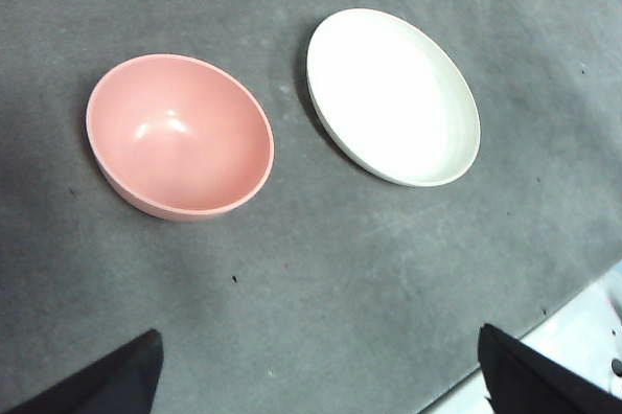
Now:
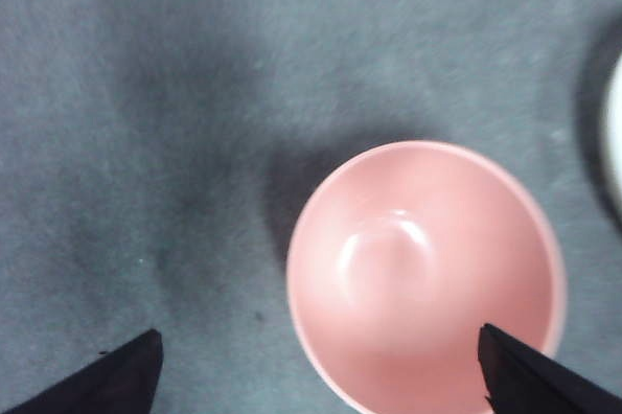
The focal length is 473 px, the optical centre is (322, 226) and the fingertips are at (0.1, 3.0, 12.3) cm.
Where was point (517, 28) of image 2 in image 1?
[251, 25]
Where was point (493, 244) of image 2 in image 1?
[239, 133]
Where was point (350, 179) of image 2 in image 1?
[132, 77]
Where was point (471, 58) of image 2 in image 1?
[221, 39]
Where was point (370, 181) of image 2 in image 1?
[148, 82]
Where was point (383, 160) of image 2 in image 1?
[155, 66]
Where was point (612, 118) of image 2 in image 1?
[308, 71]
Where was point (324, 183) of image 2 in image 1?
[110, 73]
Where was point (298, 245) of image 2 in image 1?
[93, 113]
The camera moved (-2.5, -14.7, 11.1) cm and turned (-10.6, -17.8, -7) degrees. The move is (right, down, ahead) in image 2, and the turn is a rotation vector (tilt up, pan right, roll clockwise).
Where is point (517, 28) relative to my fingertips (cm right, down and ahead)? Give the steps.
Same point in image 1: (251, 25)
Lens distortion: small
Corrected for the turn = (251, 25) rotated by (10.6, 17.8, 7) degrees = (434, -91)
Disparity in y = -91 − 28 = -119 px
Pixels from centre = -91 − 226 = -317 px
Depth = (focal length × move down − pixels from centre × move ahead) / disparity = (473 × (-14.7) − (-317) × 11.1) / (-119) = (-6953.1 − (-3518.7)) / (-119) = -3434.4 / (-119) = 28.9 cm
Right of the camera ≈ 11.8 cm
Down from the camera ≈ -11.9 cm
Offset = (right, down, depth) − fingertips = (11.8, -11.9, 28.9) − (0.1, 3.0, 12.3) = (11.7, -14.9, 16.6) cm
Is that point where the fingertips would close? no
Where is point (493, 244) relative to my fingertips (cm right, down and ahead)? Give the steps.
Same point in image 1: (239, 133)
Lens distortion: small
Corrected for the turn = (239, 133) rotated by (10.6, 17.8, 7) degrees = (405, 37)
Disparity in y = 37 − 244 = -207 px
Pixels from centre = 37 − 226 = -189 px
Depth = (focal length × move down − pixels from centre × move ahead) / disparity = (473 × (-14.7) − (-189) × 11.1) / (-207) = (-6953.1 − (-2097.9)) / (-207) = -4855.2 / (-207) = 23.5 cm
Right of the camera = (x − centre x) × depth / focal length = (493 − 322) × 23.5 / 473 = 8.5 cm
Down from the camera = (y − centre y) × depth / focal length = (244 − 226) × 23.5 / 473 = 0.9 cm
Offset = (right, down, depth) − fingertips = (8.5, 0.9, 23.5) − (0.1, 3.0, 12.3) = (8.4, -2.1, 11.2) cm
Is that point where the fingertips would close? no
